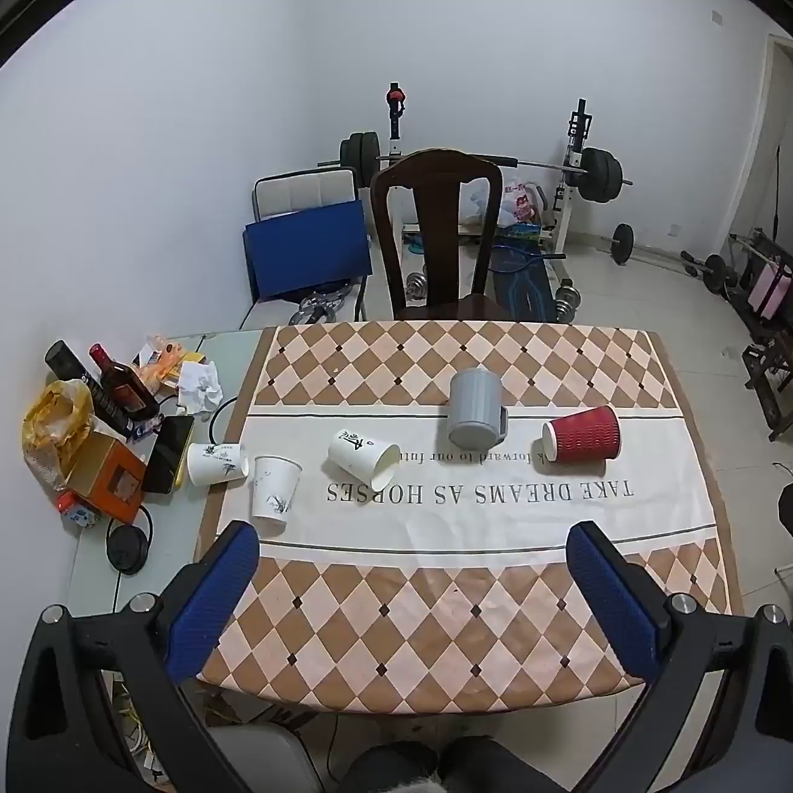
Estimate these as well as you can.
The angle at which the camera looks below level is 52°.
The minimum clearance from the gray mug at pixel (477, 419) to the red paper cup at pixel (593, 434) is 5.6 cm.
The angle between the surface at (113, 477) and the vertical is 1°.
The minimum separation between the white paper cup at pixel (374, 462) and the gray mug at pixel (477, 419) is 7.3 cm.
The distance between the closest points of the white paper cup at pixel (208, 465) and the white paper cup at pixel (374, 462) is 13.3 cm.
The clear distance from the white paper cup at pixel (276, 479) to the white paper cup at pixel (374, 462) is 4.5 cm.
